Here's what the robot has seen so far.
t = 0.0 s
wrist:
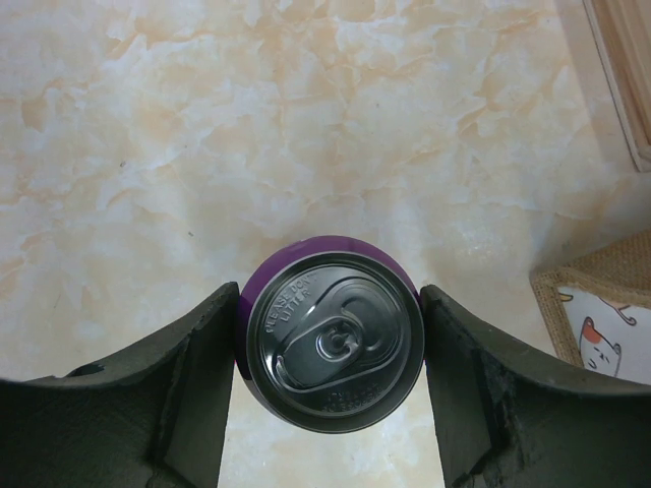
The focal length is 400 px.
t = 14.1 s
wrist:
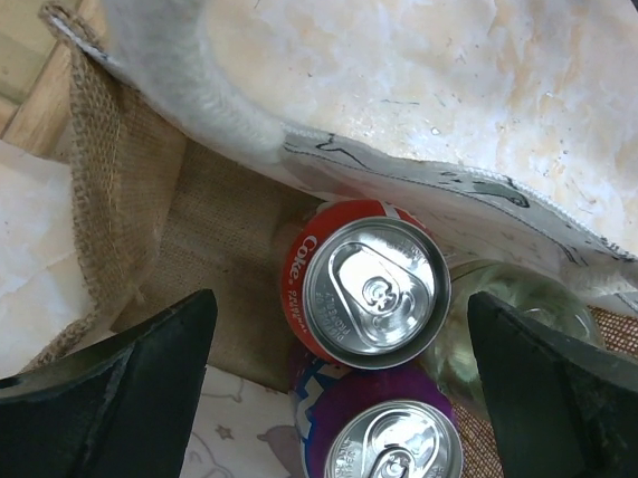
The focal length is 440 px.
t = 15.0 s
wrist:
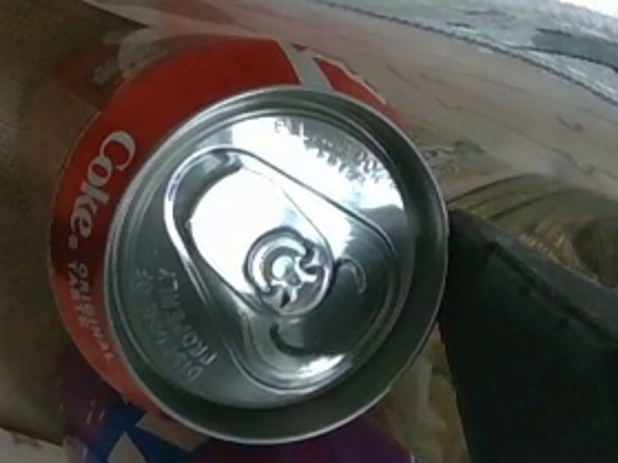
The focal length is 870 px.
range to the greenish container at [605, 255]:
6.0 in.
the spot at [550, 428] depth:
4.3 in.
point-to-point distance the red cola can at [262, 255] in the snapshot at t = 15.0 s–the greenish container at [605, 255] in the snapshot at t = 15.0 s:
2.3 in.
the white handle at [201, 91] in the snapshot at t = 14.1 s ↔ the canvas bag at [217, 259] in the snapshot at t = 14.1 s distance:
7.8 in.
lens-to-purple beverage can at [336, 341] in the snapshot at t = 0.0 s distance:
4.7 in.
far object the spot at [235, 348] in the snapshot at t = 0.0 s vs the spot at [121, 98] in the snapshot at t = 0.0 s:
The spot at [121, 98] in the snapshot at t = 0.0 s.
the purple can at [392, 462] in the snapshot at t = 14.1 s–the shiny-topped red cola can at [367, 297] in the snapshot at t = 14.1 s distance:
2.5 in.
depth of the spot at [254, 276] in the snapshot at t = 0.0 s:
5.0 in.
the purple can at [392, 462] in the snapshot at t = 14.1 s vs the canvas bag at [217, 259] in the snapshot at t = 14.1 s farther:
The canvas bag.
